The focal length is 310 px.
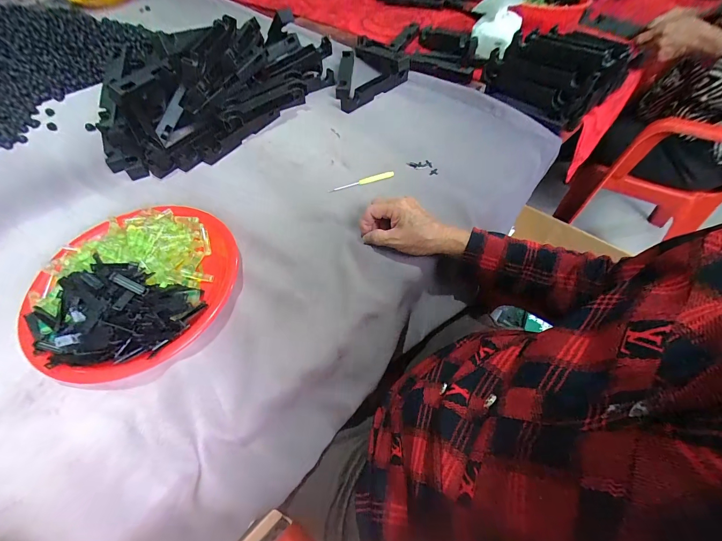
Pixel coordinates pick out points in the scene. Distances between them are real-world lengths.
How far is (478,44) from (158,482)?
39.03 inches

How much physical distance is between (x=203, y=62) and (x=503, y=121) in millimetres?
568

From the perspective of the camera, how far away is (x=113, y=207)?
1.712 ft

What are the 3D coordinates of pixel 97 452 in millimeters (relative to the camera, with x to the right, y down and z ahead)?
(-270, 187, 317)

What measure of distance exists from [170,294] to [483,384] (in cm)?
37.0

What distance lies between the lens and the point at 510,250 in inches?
15.55

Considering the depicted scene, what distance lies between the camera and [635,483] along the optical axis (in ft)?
0.441

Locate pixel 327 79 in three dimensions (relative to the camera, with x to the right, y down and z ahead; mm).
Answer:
(-77, -432, 709)

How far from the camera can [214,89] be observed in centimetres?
59.6

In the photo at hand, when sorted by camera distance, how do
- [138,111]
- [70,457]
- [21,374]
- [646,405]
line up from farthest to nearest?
[138,111]
[21,374]
[70,457]
[646,405]

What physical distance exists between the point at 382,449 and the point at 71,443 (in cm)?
32.8

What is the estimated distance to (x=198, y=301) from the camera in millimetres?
393

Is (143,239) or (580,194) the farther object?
(580,194)

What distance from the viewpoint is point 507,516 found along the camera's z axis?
0.587ft

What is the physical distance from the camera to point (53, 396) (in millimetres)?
342

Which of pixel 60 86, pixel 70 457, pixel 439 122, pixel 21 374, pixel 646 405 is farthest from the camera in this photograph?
pixel 60 86

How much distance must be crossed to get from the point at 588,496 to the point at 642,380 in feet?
0.228

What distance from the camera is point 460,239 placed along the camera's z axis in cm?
40.6

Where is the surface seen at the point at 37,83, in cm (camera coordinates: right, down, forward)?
(-77.8, -45.1, 74.8)

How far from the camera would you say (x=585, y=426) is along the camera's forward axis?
172 millimetres

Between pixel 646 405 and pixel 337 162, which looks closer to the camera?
pixel 646 405

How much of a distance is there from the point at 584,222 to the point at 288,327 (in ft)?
4.215

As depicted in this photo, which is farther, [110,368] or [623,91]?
[623,91]
